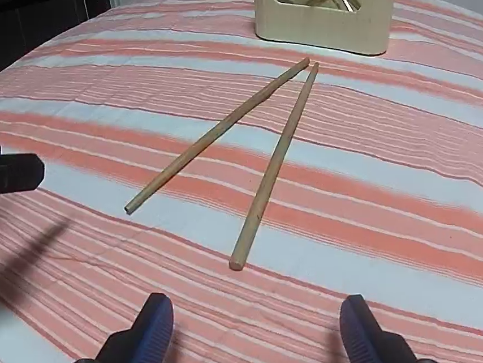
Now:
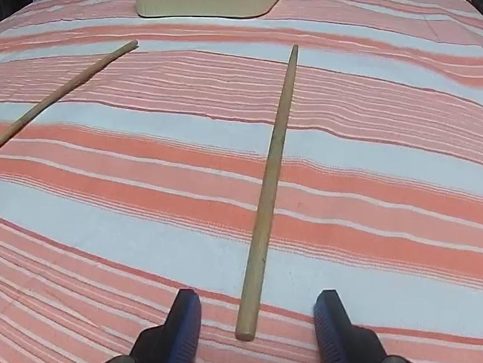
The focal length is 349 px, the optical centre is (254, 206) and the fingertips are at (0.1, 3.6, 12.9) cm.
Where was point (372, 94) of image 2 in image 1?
out of view
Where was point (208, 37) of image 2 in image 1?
[341, 71]
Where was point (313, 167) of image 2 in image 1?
[465, 211]
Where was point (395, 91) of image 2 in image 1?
out of view
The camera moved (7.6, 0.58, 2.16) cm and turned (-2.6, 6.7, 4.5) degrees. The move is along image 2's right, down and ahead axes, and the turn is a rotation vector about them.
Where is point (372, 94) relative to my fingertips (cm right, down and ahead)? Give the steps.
In image 1: out of view, so can't triangulate
Estimated depth ≈ 20.9 cm
Right of the camera ≈ 7.7 cm
Down from the camera ≈ -7.3 cm
From the fingertips = (right, down, depth) − fingertips = (7.7, -7.3, 20.9) − (0.1, 3.6, 12.9) = (7.6, -10.9, 8.0) cm
Between the fingers? no
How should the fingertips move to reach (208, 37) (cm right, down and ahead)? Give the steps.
In image 1: (341, 71)
Lens distortion: too large to triangulate
Estimated depth ≈ 27.5 cm
Right of the camera ≈ -4.0 cm
Down from the camera ≈ -14.7 cm
From the fingertips = (right, down, depth) − fingertips = (-4.0, -14.7, 27.5) − (0.1, 3.6, 12.9) = (-4.1, -18.3, 14.6) cm
Between the fingers? no
